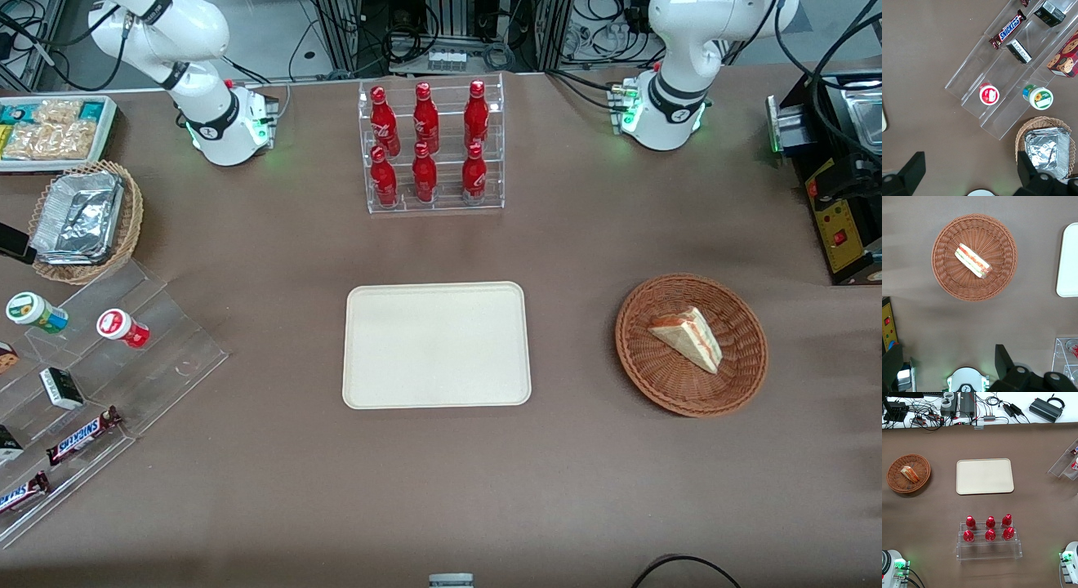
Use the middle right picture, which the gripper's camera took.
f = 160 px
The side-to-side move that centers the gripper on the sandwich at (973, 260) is 5.0cm to the right.
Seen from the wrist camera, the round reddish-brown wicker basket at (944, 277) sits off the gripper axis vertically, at 5.0cm up.
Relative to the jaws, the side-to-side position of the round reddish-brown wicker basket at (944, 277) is 5.0cm to the left.
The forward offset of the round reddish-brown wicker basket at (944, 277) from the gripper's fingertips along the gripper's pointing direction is 43.6cm.
